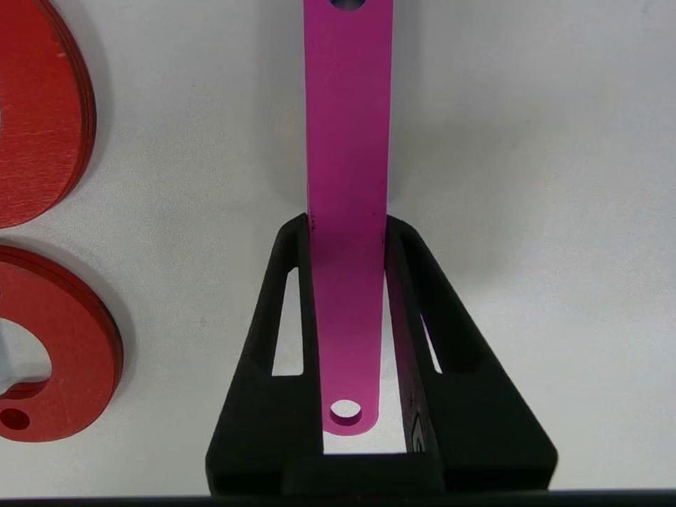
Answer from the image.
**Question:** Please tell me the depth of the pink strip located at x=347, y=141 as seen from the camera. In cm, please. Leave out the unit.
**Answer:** 10.3

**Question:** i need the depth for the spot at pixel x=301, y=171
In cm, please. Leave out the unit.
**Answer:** 12.5

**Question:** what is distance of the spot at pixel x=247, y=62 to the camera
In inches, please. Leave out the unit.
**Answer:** 4.4

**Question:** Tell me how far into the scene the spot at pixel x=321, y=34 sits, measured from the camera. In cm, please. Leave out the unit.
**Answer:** 9.3

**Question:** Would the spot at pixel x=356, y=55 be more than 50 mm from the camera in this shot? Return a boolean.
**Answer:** true

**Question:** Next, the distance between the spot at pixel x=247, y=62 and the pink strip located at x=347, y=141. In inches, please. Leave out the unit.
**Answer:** 1.4

